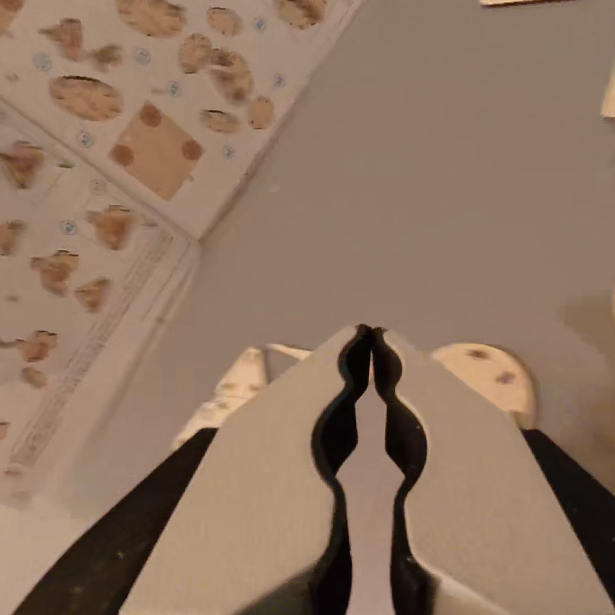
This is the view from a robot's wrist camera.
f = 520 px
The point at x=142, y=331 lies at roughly 32.1cm from the camera.
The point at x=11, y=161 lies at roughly 29.1cm from the camera.
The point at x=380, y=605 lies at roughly 17.4cm from the camera.
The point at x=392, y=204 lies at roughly 26.0cm from the camera.
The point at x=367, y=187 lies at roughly 27.5cm from the camera.
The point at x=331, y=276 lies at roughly 26.3cm from the camera.
